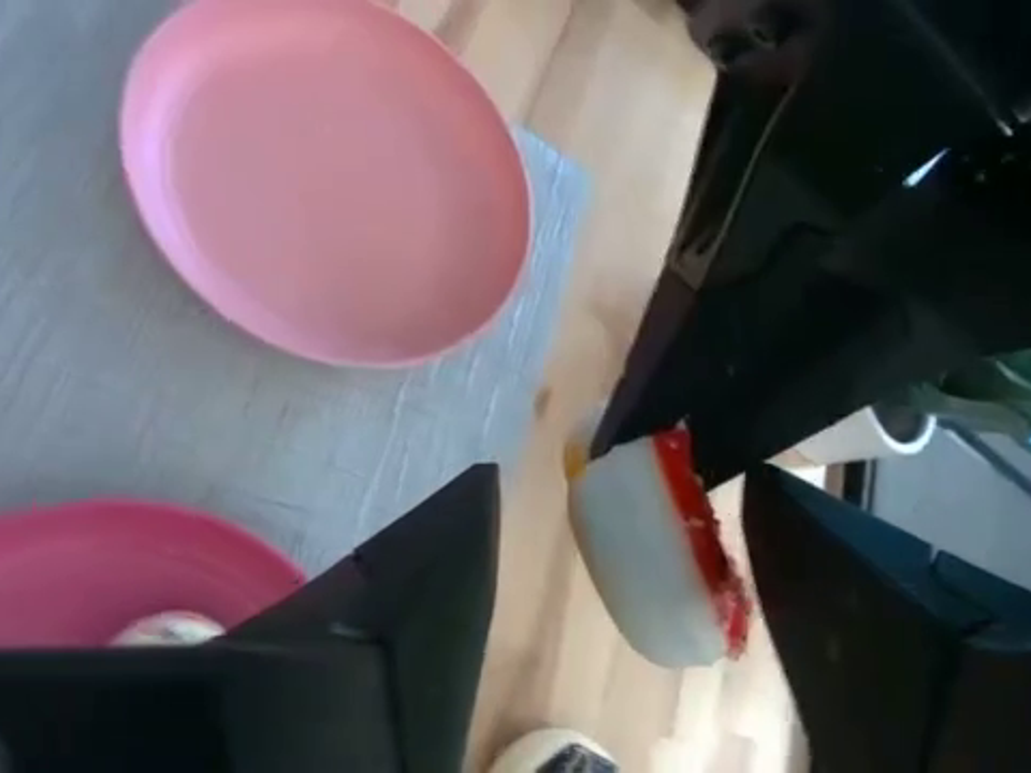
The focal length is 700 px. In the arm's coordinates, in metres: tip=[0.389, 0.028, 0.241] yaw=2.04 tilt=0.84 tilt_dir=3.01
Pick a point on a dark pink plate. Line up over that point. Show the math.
Dark pink plate: pixel (41, 578)
Where the gripper would land: (639, 506)
Offset right in the image ~ -0.092 m
Offset up in the image ~ -0.007 m
Image right, in the arm's axes = (cos(yaw), sin(yaw)) = (cos(2.04), sin(2.04)) = (-0.452, 0.892)
Image up, in the arm's axes = (-sin(yaw), cos(yaw)) = (-0.892, -0.452)
Move = offset right * image right + offset up * image up = -0.092 * (-0.452, 0.892) + (-0.007) * (-0.892, -0.452) = (0.048, -0.079) m
Target = tip + move = (0.389, 0.028) + (0.048, -0.079) = (0.437, -0.051) m
Distance to move = sqrt(0.048**2 + (-0.079)**2) = 0.092 m
Lined up to begin with (within 0.02 m)? 0.092 >= 0.02, so no
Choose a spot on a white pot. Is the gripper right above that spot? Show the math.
White pot: pixel (858, 439)
Where the gripper would land: (639, 506)
Offset right in the image ~ 0.359 m
Offset up in the image ~ 0.097 m
Image right, in the arm's axes = (cos(yaw), sin(yaw)) = (cos(2.04), sin(2.04)) = (-0.452, 0.892)
Image up, in the arm's axes = (-sin(yaw), cos(yaw)) = (-0.892, -0.452)
Move = offset right * image right + offset up * image up = 0.359 * (-0.452, 0.892) + 0.097 * (-0.892, -0.452) = (-0.249, 0.276) m
Target = tip + move = (0.389, 0.028) + (-0.249, 0.276) = (0.140, 0.304) m
Distance to move = sqrt((-0.249)**2 + 0.276**2) = 0.372 m
Lined up (within 0.02 m)? 0.372 >= 0.02, so no
